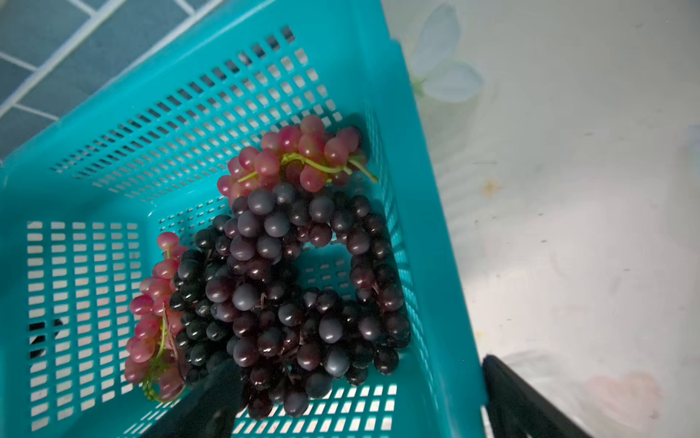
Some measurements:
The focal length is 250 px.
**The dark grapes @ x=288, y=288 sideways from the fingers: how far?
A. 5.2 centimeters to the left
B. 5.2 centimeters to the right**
A. 5.2 centimeters to the left

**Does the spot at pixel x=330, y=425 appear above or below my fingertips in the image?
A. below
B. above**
A. below

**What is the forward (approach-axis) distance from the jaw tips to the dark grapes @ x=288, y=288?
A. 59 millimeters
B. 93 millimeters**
B. 93 millimeters

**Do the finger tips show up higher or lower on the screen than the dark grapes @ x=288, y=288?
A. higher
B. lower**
B. lower

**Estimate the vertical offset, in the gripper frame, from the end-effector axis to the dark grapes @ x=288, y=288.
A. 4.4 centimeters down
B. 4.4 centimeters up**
A. 4.4 centimeters down

